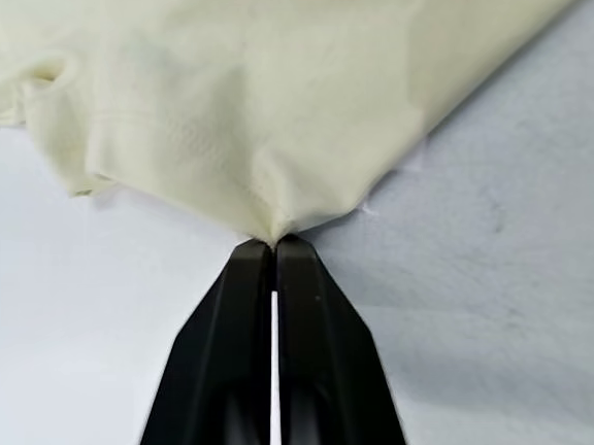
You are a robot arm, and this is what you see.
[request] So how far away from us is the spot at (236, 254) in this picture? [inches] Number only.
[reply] 3.0
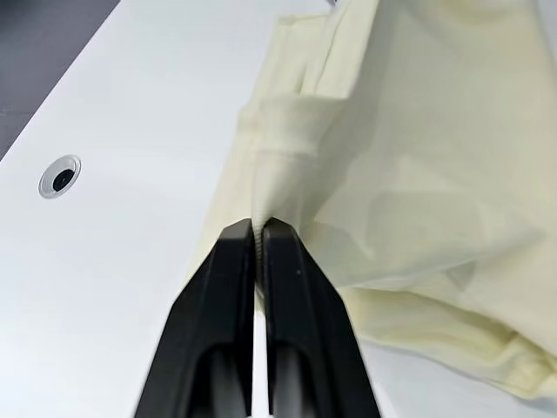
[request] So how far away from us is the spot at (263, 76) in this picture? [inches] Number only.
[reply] 10.9
